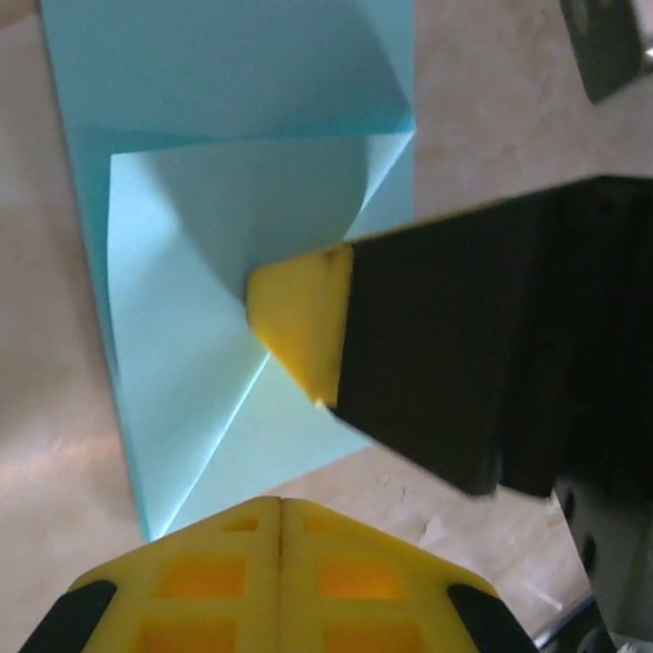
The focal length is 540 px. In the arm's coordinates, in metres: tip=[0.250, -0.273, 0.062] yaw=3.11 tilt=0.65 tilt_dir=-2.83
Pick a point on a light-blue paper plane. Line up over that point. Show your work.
Light-blue paper plane: pixel (238, 129)
Where the gripper would land: (165, 430)
Offset right in the image ≈ 0.021 m
Offset up in the image ≈ 0.071 m
Image right, in the arm's axes = (cos(yaw), sin(yaw)) = (cos(3.11), sin(3.11)) = (-1.000, 0.032)
Image up, in the arm's axes = (-sin(yaw), cos(yaw)) = (-0.032, -1.000)
Move = offset right × image right + offset up × image up = 0.021 × (-1.000, 0.032) + 0.071 × (-0.032, -1.000) = (-0.023, -0.070) m
Goal = tip + move = (0.250, -0.273) + (-0.023, -0.070) = (0.227, -0.343) m
Length of the move = √((-0.023)² + (-0.070)²) = 0.074 m
Already lined up (within 0.02 m)? 0.074 ≥ 0.02, so no
